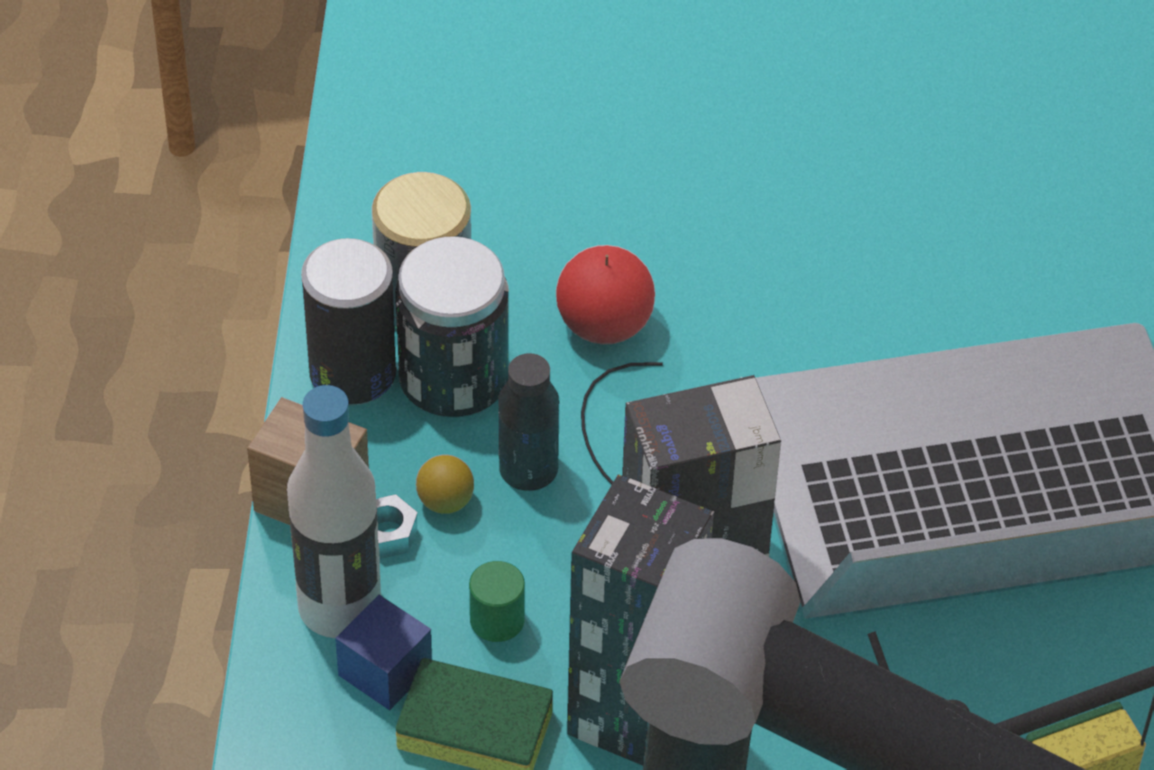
(1) between the nut at column 400, row 517 and point column 149, row 407 which is further from camera
a: the nut at column 400, row 517
b: point column 149, row 407
Solution: b
(2) Camera distance of the jar at column 453, row 326?
a: 447 cm
b: 233 cm
c: 857 cm
Solution: b
(3) Give the depth of the can at column 350, row 318 relative to the camera.
a: 359 cm
b: 553 cm
c: 852 cm
d: 233 cm
Solution: d
(4) What's the depth of the cube at column 382, row 651 in this frame?
a: 382 cm
b: 222 cm
Solution: b
(5) Can you tell if point column 693, row 499 is closer to the camera than point column 170, row 283?
a: No
b: Yes
Solution: b
(6) Quick sanity check: point column 329, row 633 more than 160 cm out from the camera?
a: No
b: Yes
Solution: b
(7) Looking at this photo, what's the depth of point column 14, row 327?
a: 324 cm
b: 165 cm
Solution: a
